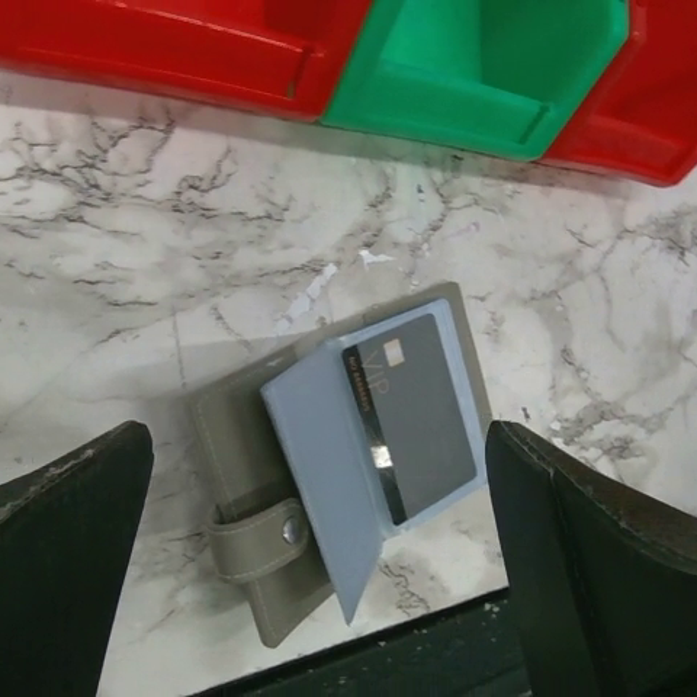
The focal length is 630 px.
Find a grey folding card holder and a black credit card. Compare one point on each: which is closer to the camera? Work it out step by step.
Grey folding card holder: pixel (262, 540), depth ≈ 22.1 cm
Black credit card: pixel (394, 362), depth ≈ 28.2 cm
Compare the depths: 22.1 < 28.2
Closer: grey folding card holder
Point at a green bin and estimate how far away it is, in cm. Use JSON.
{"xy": [442, 80], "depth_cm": 25.1}
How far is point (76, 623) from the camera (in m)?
0.106
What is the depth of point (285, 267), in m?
0.267
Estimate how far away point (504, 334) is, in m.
0.337
